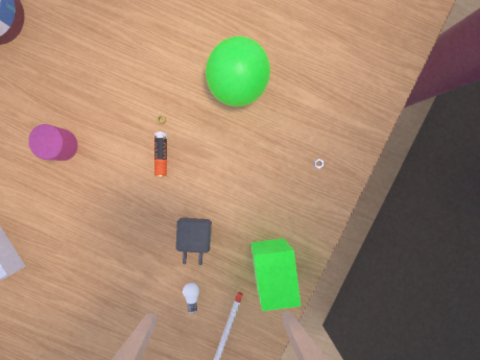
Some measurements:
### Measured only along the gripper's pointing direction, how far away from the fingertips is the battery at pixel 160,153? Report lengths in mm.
200

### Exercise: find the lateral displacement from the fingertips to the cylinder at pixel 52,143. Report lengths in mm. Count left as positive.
179

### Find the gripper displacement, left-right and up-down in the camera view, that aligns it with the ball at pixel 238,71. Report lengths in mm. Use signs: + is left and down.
-18, -164

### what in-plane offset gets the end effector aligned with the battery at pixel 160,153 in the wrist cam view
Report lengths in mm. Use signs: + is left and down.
67, -92

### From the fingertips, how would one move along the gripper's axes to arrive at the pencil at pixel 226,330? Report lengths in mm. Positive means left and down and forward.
-9, 121, 204

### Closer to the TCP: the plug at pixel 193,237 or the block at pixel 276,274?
block

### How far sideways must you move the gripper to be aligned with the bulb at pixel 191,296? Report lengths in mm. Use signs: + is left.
32

